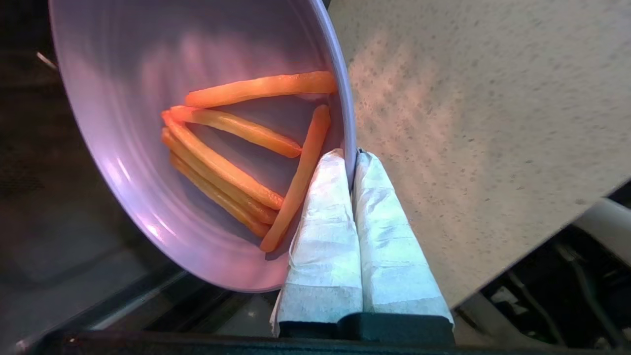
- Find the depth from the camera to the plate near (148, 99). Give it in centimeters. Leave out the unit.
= 19.2
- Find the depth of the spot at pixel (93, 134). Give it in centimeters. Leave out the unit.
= 18.9
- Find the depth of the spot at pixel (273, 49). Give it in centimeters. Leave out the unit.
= 14.9
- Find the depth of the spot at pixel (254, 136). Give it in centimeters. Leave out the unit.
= 16.6
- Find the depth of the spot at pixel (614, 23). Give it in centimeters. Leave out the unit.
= 16.5
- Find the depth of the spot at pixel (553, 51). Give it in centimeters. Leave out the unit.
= 18.2
